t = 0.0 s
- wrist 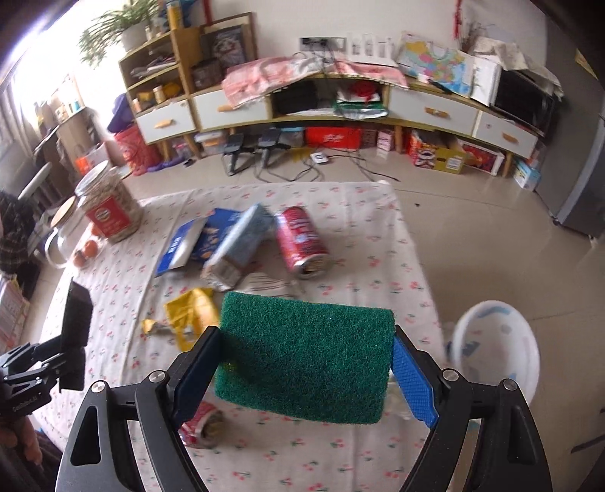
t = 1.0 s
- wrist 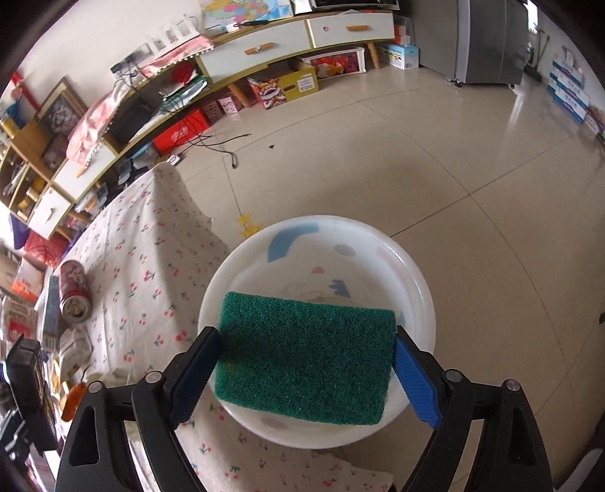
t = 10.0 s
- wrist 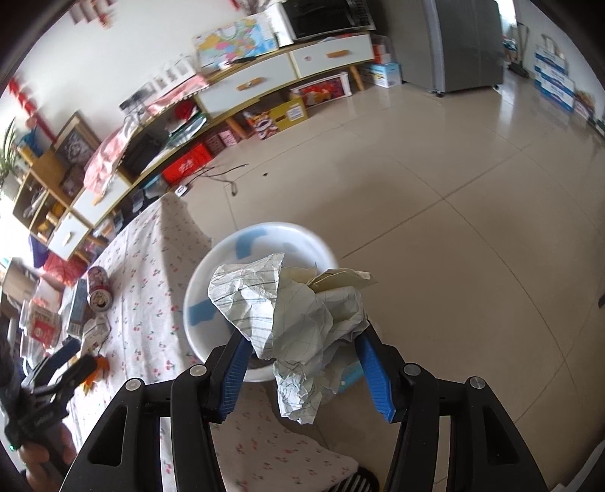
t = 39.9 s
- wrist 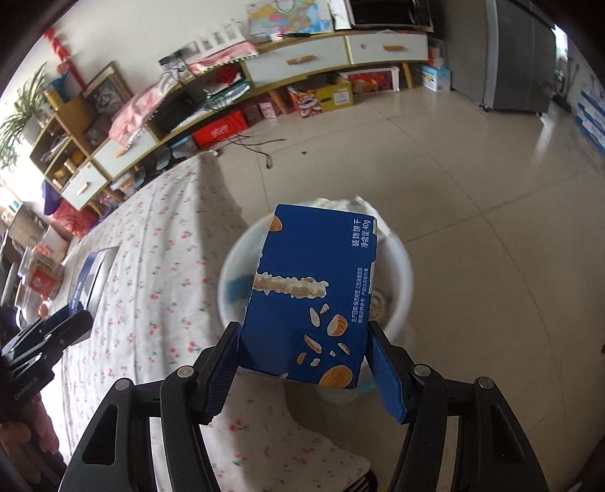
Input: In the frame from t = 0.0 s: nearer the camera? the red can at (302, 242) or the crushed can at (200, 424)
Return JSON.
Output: {"estimate": "crushed can"}
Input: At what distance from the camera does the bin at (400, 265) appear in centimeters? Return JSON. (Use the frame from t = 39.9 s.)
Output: {"estimate_cm": 20.2}
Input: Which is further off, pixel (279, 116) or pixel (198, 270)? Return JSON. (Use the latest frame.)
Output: {"estimate": "pixel (279, 116)"}
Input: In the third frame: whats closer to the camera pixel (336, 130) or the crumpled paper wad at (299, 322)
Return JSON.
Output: {"estimate": "crumpled paper wad at (299, 322)"}
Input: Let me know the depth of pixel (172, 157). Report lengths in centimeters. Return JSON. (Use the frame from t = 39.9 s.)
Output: {"estimate_cm": 94.6}
